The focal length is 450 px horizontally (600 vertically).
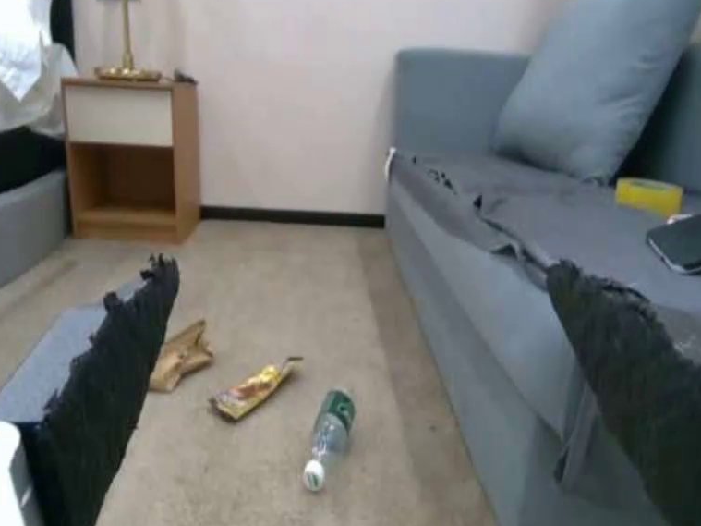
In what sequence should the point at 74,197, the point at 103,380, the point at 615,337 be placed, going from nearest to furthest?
the point at 103,380, the point at 615,337, the point at 74,197

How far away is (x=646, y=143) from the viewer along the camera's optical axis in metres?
1.297

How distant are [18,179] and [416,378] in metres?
1.306

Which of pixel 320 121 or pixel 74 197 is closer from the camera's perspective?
pixel 74 197

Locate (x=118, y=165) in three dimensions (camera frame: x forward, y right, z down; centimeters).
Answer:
(186.5, -98.7, -31.2)

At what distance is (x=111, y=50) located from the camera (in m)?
1.834

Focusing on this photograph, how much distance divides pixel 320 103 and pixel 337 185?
27.5 centimetres

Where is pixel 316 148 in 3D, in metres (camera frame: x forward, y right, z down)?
(1.971, -0.152, -0.374)

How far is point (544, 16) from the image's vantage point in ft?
6.255

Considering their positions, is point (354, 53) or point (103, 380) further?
point (354, 53)

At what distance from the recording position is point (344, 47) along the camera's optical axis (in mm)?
1899

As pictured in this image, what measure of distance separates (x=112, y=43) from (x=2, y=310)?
105.0 centimetres

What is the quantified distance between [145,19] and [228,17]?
34.7 cm

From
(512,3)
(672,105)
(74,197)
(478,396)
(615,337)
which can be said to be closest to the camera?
(615,337)

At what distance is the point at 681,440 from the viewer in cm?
8.6

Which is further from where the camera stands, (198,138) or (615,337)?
(198,138)

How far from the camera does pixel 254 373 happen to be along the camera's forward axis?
98.7cm

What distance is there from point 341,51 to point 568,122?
3.155 feet

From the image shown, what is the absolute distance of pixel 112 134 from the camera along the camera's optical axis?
1.570 meters

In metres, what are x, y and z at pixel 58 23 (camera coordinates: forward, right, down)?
(1.736, -1.163, -0.716)

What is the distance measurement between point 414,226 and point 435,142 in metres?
0.691

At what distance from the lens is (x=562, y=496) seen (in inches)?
23.58

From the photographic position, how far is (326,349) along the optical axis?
110.1 centimetres
